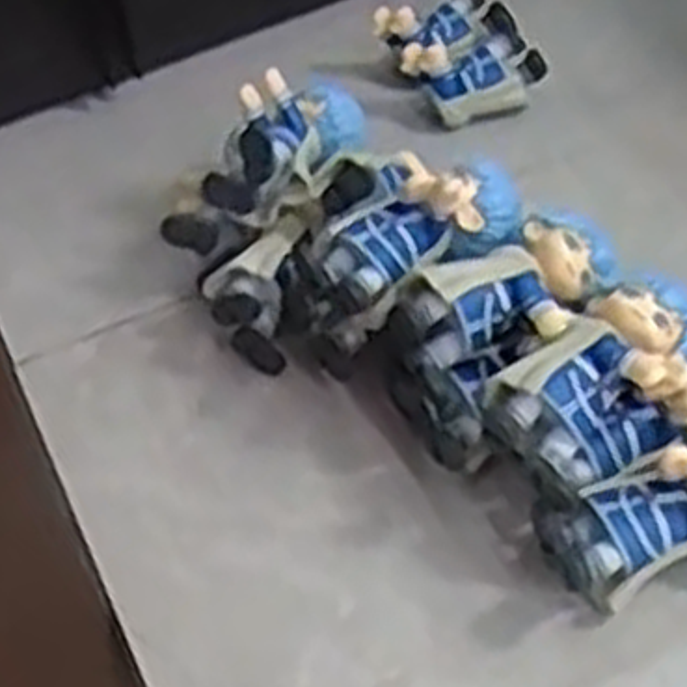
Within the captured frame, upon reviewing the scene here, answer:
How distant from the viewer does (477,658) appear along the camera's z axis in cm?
35.3

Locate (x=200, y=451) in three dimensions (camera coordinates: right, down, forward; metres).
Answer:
(-0.040, 0.029, 0.409)

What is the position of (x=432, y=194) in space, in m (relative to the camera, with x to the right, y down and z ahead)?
(0.024, -0.039, 0.389)

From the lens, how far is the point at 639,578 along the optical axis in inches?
14.05

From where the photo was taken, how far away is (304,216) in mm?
423

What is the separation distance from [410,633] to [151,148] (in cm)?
21.0

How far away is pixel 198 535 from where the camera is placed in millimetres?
387

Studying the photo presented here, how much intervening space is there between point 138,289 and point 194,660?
0.440 feet

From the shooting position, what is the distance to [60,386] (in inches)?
16.86

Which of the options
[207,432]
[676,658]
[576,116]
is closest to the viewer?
[676,658]

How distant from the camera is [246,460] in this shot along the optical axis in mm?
406

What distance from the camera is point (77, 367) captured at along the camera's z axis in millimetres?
434

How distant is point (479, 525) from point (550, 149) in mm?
157

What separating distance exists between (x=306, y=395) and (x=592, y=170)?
0.132m

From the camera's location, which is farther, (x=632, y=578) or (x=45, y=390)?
(x=45, y=390)

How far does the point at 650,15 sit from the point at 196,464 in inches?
10.03

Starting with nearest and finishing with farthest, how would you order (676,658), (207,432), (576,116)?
(676,658) → (207,432) → (576,116)

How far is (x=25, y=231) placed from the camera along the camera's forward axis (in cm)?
47.3

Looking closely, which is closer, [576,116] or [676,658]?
[676,658]

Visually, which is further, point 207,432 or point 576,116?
point 576,116

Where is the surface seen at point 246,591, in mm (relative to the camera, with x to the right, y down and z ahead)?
(-24, 61, 373)

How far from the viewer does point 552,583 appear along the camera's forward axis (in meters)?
0.368
